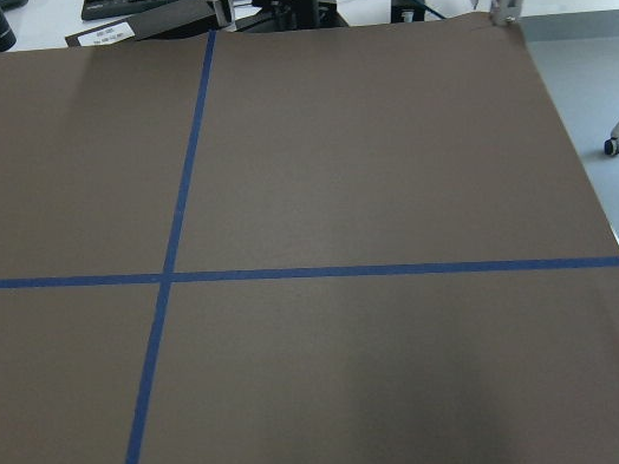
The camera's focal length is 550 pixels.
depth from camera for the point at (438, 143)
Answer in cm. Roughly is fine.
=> approximately 59 centimetres
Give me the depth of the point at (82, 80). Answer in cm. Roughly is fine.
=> approximately 70 centimetres
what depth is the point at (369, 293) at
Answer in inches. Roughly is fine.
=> approximately 19 inches
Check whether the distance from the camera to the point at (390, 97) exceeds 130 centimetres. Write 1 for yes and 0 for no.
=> 0
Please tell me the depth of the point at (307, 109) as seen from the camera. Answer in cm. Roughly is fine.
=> approximately 64 centimetres
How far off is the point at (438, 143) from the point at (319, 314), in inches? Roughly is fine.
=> approximately 10 inches
